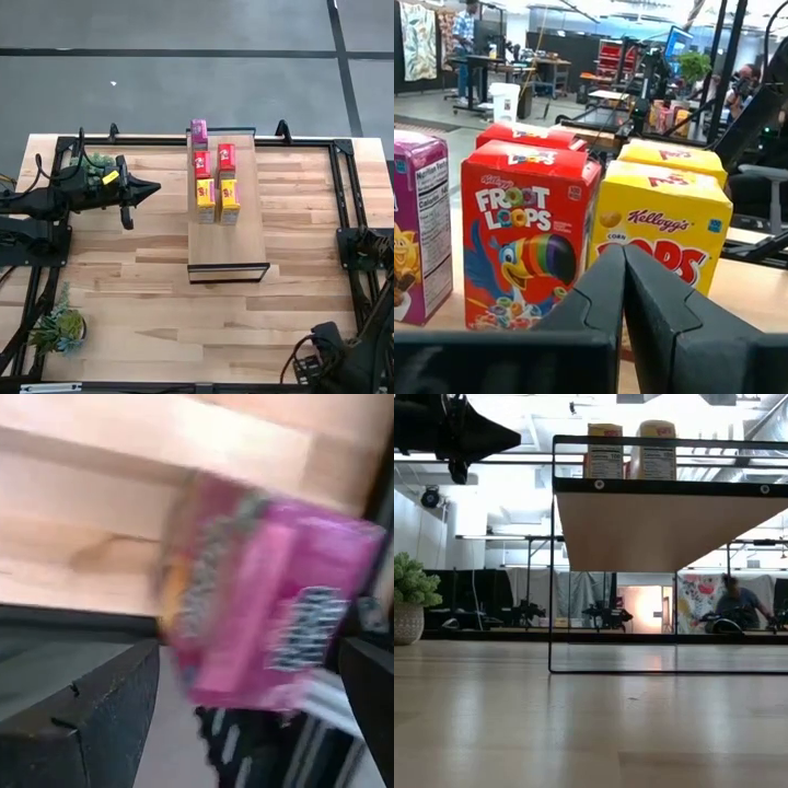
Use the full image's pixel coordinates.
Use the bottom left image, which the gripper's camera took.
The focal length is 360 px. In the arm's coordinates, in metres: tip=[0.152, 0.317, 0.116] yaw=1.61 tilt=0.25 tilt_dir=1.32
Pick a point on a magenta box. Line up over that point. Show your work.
Magenta box: pixel (263, 596)
Where the gripper would land: (251, 651)
Offset right in the picture ≈ 0.003 m
Offset up in the picture ≈ 0.019 m
Picture right, in the arm's axes = (cos(yaw), sin(yaw)) = (cos(1.61), sin(1.61)) = (-0.039, 0.999)
Picture up, in the arm's axes = (-sin(yaw), cos(yaw)) = (-0.999, -0.039)
Move = offset right · picture right + offset up · picture up = 0.003 · (-0.039, 0.999) + 0.019 · (-0.999, -0.039) = (-0.019, 0.002) m
Goal = tip + move = (0.152, 0.317) + (-0.019, 0.002) = (0.133, 0.319) m
Length of the move = √((-0.019)² + 0.002²) = 0.019 m
Already lined up (within 0.02 m)? 0.019 < 0.02, so yes
